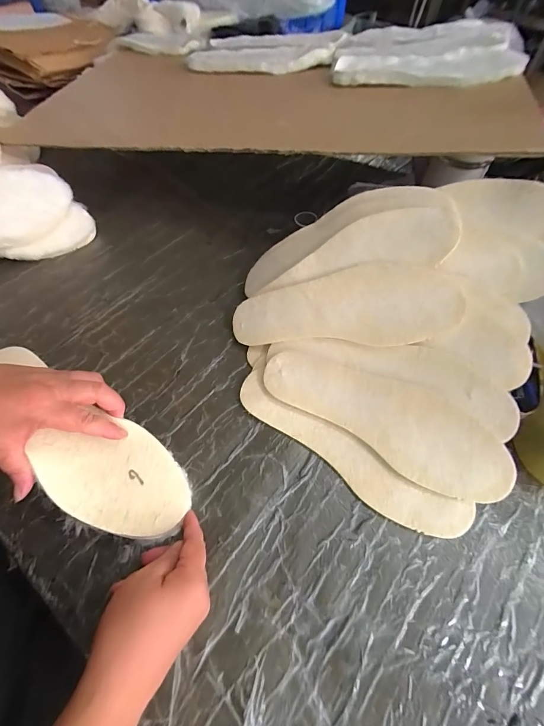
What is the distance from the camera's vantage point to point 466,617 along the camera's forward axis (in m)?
0.297

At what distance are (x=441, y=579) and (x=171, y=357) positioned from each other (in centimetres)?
38.4

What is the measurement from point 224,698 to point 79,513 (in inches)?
7.64

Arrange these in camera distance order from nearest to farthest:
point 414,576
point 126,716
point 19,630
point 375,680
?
point 126,716, point 375,680, point 414,576, point 19,630

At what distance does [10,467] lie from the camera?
0.293m

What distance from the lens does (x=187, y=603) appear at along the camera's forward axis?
0.248 meters

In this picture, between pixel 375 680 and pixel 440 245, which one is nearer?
pixel 375 680

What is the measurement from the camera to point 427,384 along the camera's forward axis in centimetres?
36.8

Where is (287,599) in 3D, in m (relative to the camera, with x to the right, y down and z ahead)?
(0.014, 0.216, 0.305)

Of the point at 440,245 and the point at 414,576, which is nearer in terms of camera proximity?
the point at 414,576

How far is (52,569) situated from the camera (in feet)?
1.031

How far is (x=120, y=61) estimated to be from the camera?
77.3 cm

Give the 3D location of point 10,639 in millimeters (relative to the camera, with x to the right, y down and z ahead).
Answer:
(-267, 282, 342)

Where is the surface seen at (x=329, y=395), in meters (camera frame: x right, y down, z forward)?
(0.067, 0.038, 0.388)

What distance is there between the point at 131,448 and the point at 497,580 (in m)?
0.374

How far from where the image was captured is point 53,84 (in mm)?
750

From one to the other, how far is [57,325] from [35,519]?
258 millimetres

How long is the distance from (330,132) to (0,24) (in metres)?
0.878

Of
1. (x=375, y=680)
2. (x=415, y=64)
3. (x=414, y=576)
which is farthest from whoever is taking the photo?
(x=415, y=64)

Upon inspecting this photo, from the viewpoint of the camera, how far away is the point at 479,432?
34.1cm

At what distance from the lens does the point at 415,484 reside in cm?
34.3

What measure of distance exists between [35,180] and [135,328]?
0.285 m
